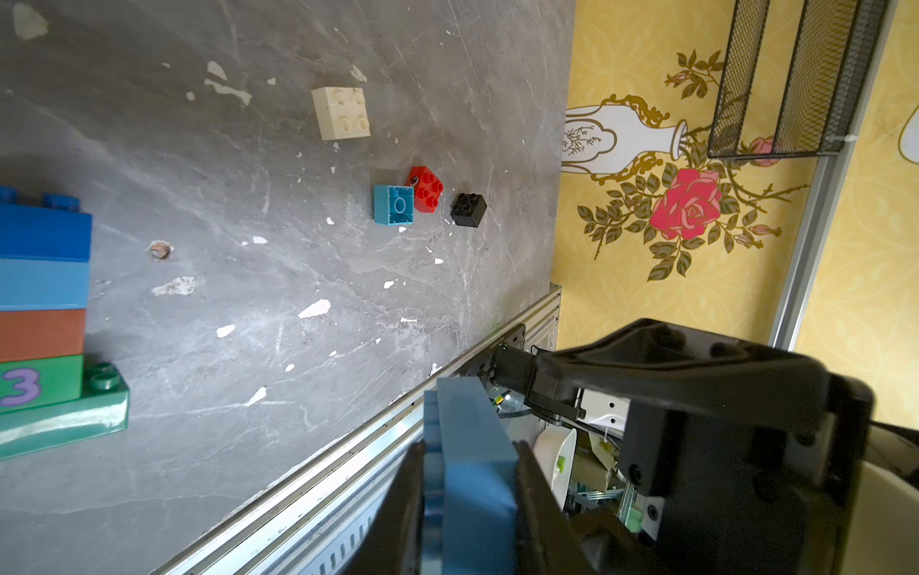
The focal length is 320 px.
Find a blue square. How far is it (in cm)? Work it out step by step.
Position in the image: (394, 198)
Edges: (374, 205), (413, 205)
Size in pixels = 413 - 374 = 39 px
True size: about 3.7 cm
Depth = focal length * true size / size in pixels = 320 * 3.7 / 39 = 30.4 cm
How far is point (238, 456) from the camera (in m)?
0.232
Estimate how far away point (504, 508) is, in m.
0.076
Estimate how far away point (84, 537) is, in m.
0.173
